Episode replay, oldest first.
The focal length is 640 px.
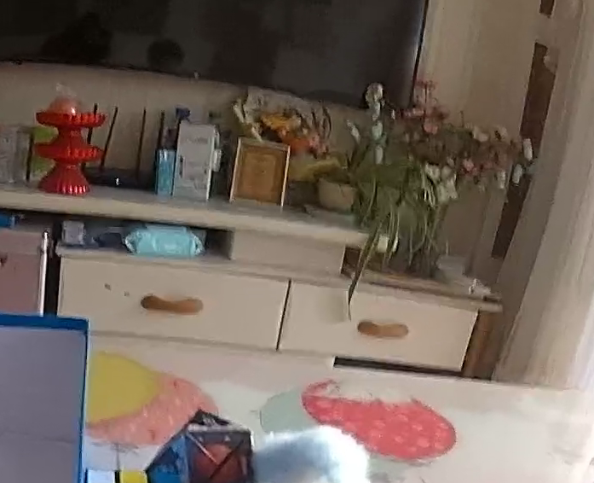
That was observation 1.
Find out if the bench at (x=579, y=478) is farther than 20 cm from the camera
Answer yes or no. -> yes
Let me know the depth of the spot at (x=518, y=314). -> Maybe 170 cm.
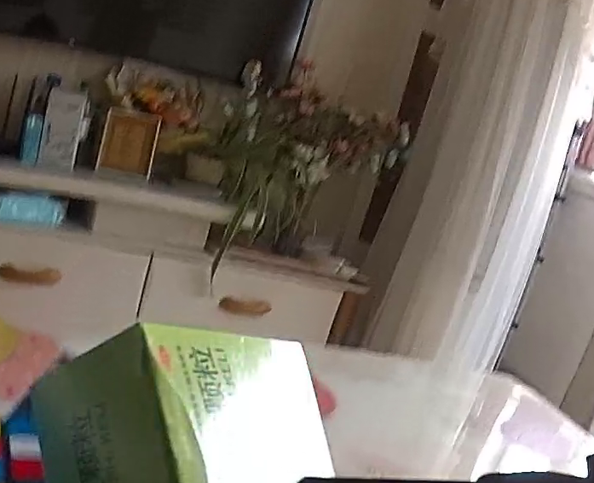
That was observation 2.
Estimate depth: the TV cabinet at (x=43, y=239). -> About 134 cm.
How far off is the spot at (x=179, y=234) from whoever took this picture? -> That's 153 cm.
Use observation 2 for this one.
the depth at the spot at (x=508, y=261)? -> I'd say 170 cm.
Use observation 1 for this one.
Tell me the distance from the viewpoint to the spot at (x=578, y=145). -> That's 156 cm.
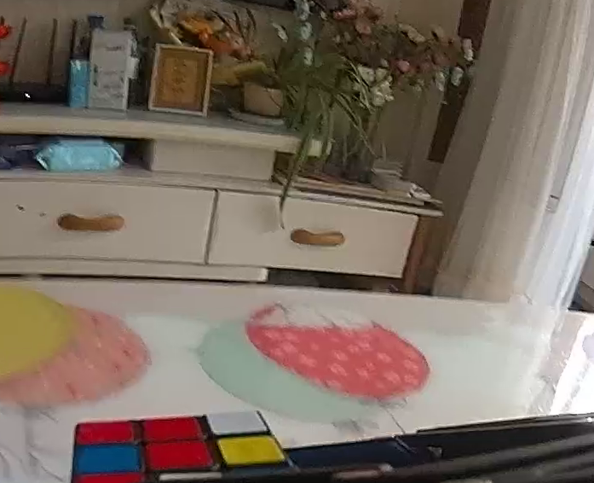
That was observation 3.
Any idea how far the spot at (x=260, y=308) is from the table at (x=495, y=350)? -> Around 22 cm.
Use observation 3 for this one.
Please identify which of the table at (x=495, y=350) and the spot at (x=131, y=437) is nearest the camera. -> The spot at (x=131, y=437) is closer.
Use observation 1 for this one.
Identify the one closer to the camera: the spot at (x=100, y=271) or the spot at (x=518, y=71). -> The spot at (x=100, y=271).
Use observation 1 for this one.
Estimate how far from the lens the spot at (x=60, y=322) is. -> It's about 38 cm away.
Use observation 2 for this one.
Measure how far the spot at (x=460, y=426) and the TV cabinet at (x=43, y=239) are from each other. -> approx 106 cm
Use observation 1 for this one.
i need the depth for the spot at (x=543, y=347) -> Its depth is about 160 cm.
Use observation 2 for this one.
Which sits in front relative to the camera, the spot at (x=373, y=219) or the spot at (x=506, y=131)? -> The spot at (x=506, y=131) is the nearer one.
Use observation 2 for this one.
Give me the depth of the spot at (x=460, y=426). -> Roughly 59 cm.
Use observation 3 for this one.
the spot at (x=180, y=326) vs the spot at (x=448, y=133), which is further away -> The spot at (x=448, y=133) is the farther one.
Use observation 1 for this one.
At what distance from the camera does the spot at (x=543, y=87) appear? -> About 181 cm.
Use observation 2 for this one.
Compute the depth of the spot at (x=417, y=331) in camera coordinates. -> About 166 cm.
